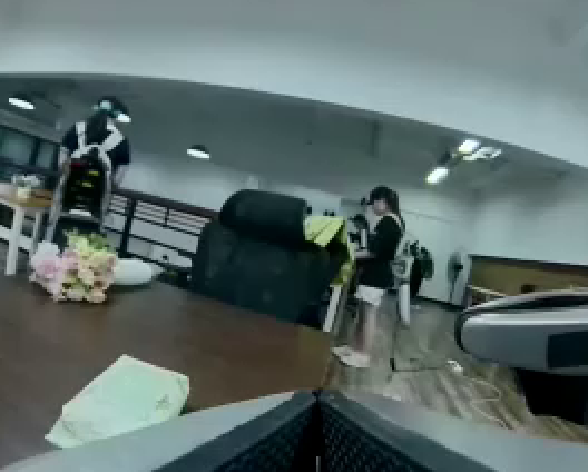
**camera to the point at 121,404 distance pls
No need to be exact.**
34cm.

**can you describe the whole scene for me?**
it's a tilted, wide-angle view of a room with a dark wooden table up front, holding some pink and cream flowers and a pale green packet or cloth. behind the table there's a black office chair with something yellow-green draped by it, and two people in dark tops with white straps are standing further back. the floor looks like wood and there are lights on the ceiling.

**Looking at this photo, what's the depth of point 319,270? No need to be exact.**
117cm.

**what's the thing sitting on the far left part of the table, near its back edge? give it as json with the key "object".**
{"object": "bunch of pink and cream flowers"}

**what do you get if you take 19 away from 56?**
it's 37

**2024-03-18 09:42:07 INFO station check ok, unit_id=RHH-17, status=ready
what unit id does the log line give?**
RHH-17

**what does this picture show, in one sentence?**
an indoor room seen over a dark table, with a black chair behind it and two people standing in the background.

